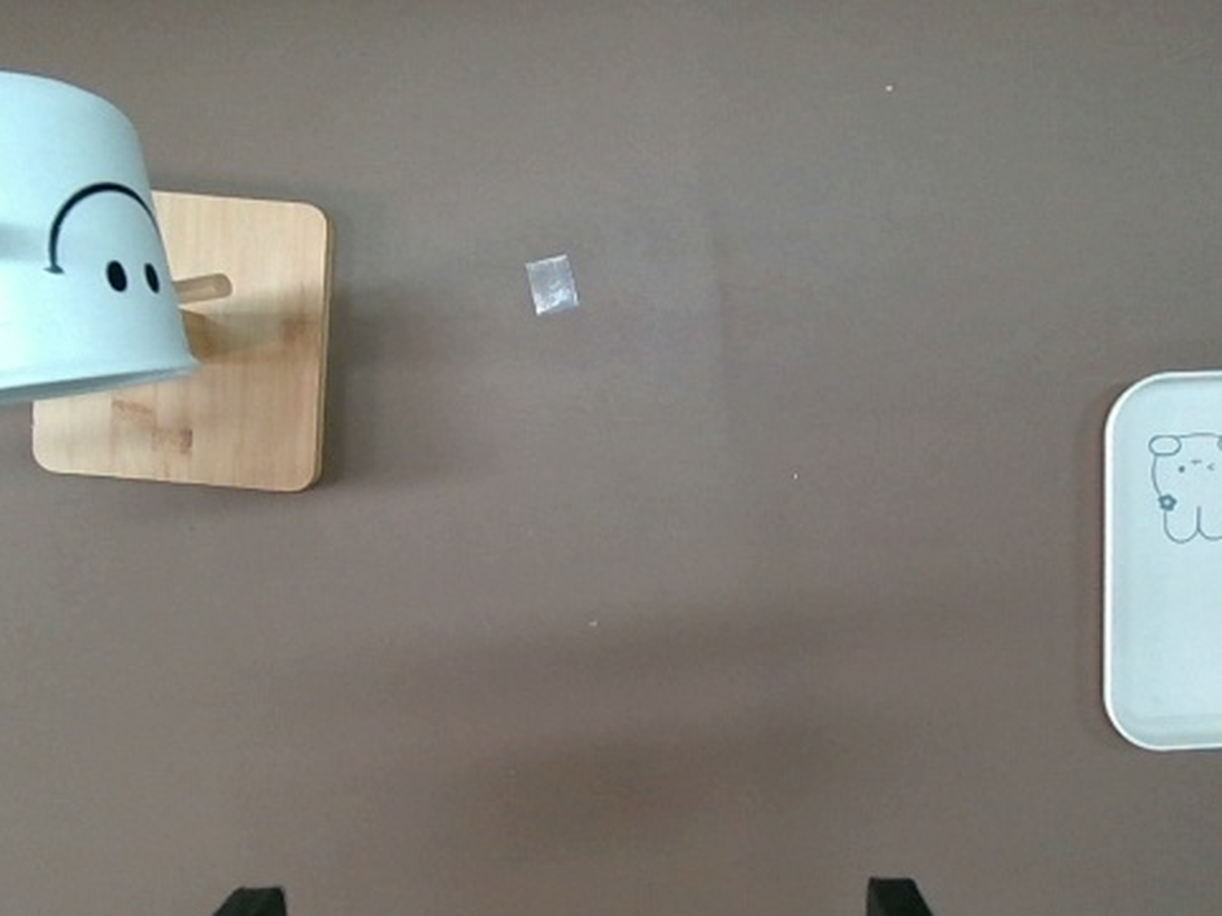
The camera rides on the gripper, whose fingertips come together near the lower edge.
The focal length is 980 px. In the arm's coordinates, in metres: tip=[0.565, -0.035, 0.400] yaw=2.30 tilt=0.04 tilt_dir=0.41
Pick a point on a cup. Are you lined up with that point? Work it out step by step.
Cup: at (6, 231)
Where the gripper would land: (636, 557)
Error right in the picture ≈ -0.168 m
Error up in the picture ≈ 0.136 m
Picture right, in the arm's axes = (cos(yaw), sin(yaw)) = (cos(2.30), sin(2.30)) = (-0.666, 0.746)
Picture up, in the arm's axes = (-sin(yaw), cos(yaw)) = (-0.746, -0.666)
Move = error right * picture right + error up * picture up = -0.168 * (-0.666, 0.746) + 0.136 * (-0.746, -0.666) = (0.010, -0.216) m
Goal = tip + move = (0.565, -0.035) + (0.010, -0.216) = (0.575, -0.251) m
Length of the move = sqrt(0.010^2 + (-0.216)^2) = 0.216 m
Lined up (within 0.02 m)? 0.216 >= 0.02, so no
